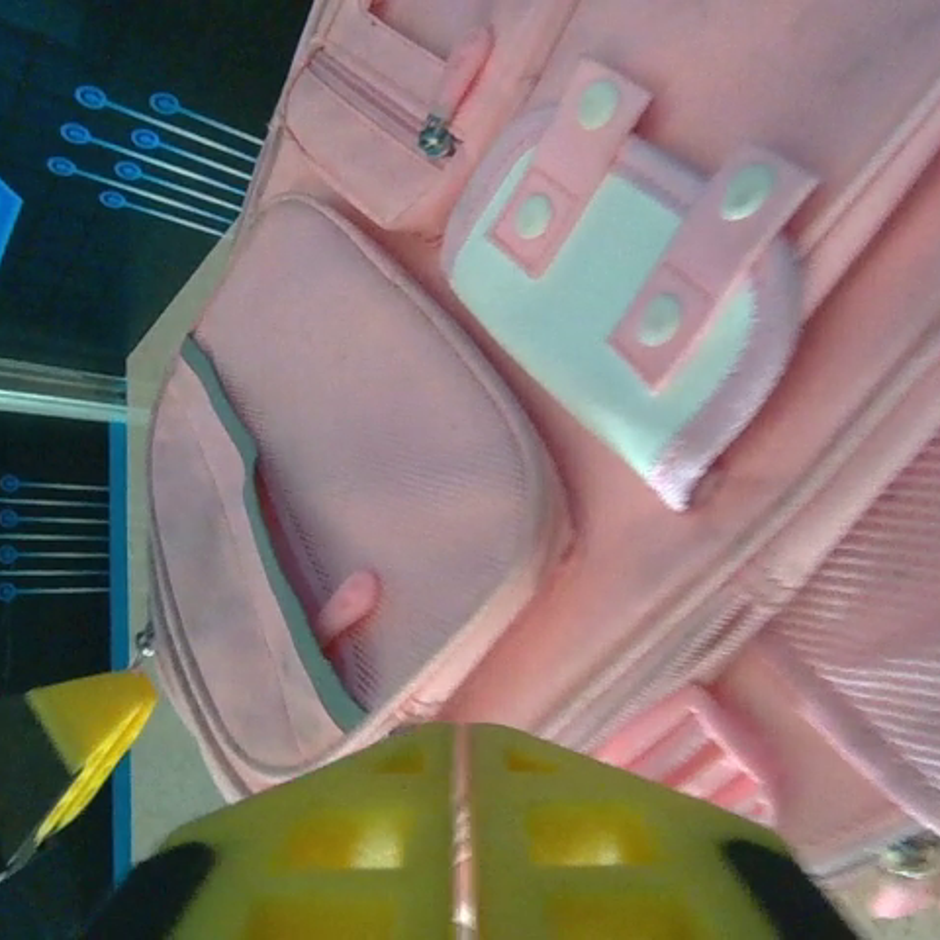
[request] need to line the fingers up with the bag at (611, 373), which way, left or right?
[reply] Right
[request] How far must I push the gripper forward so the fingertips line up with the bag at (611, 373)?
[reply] Approx. 11.8cm
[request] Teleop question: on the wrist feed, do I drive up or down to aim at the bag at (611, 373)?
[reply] Up
